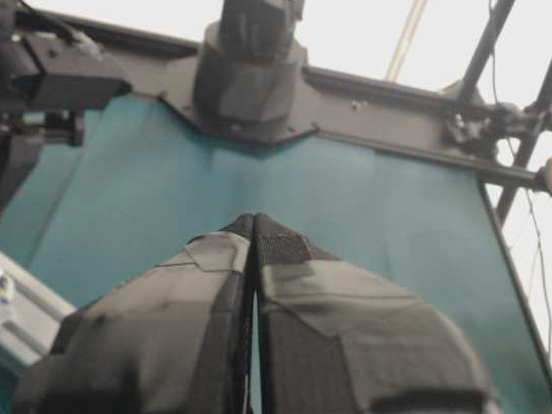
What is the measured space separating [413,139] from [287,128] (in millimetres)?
184

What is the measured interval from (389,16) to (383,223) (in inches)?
39.75

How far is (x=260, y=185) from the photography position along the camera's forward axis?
0.710 meters

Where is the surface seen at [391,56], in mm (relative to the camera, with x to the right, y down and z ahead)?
(290, -379, 1646)

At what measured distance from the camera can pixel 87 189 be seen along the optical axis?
0.640 meters

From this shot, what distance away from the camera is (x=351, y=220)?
699 mm

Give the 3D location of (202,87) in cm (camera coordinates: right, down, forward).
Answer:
(-8.7, -14.3, 77.6)

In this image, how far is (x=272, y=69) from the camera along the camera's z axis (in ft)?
2.414

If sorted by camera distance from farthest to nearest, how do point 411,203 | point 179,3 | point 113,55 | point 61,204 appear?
point 179,3 > point 113,55 > point 411,203 > point 61,204

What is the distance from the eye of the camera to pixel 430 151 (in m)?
0.835

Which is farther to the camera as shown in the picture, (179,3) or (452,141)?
(179,3)

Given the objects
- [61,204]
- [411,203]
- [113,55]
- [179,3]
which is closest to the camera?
[61,204]

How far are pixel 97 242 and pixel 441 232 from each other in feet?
1.204

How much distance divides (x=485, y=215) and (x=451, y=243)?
8.4cm

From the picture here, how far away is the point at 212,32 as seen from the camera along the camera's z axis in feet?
2.528

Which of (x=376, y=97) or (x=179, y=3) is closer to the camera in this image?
(x=376, y=97)

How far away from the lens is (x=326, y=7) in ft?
5.140

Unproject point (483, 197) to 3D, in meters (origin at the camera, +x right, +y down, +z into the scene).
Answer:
(0.250, -0.011, 0.791)

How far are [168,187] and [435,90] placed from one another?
0.505 m

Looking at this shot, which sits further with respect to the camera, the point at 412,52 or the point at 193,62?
the point at 412,52

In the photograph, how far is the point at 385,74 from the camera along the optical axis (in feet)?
5.497

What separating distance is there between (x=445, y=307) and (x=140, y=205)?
311 mm

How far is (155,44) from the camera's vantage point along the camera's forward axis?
90.7cm
